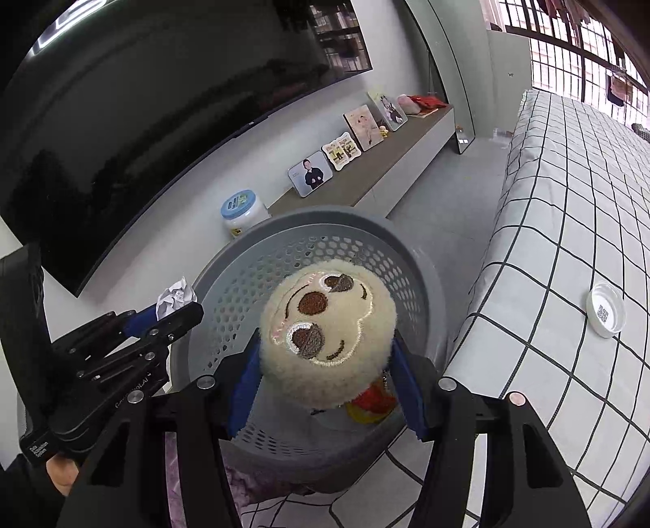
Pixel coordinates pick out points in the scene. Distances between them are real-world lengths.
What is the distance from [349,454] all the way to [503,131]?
2444mm

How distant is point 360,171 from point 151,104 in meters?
0.775

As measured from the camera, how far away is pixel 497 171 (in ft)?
4.185

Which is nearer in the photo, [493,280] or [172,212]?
[493,280]

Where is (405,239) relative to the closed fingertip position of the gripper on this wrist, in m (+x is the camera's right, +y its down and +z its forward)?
(0.067, -0.068, 0.076)

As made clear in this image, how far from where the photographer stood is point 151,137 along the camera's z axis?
1.484 ft

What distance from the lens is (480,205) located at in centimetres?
114.0

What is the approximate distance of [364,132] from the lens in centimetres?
97.4

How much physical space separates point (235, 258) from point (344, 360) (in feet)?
0.764

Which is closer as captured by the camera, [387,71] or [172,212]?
[172,212]

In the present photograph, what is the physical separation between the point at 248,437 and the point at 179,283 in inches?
6.11

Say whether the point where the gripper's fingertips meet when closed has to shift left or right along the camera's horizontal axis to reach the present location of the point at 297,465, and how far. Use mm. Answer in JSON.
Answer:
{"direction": "left", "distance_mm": 20}

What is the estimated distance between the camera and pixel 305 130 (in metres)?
0.885

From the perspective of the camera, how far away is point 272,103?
2.156 ft

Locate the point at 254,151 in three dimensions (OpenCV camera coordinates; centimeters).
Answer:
(-25.2, -44.1, 78.0)

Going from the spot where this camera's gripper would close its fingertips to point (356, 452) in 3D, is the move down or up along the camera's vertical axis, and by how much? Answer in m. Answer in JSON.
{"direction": "down", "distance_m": 0.071}

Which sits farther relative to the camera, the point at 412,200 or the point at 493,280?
the point at 412,200

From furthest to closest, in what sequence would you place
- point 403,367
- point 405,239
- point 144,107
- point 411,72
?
1. point 411,72
2. point 144,107
3. point 405,239
4. point 403,367

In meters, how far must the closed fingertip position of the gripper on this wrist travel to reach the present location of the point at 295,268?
0.209

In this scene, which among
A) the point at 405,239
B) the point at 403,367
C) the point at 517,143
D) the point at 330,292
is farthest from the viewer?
the point at 517,143

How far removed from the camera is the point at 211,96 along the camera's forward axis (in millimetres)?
513

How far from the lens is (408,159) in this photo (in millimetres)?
977

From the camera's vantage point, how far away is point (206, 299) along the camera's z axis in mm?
271

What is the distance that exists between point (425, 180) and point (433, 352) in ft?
4.838

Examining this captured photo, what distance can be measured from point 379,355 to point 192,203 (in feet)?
2.612

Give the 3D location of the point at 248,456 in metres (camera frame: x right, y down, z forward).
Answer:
(-0.058, 0.134, 0.144)

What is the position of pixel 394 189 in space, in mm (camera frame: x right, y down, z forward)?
(285, -364, 974)
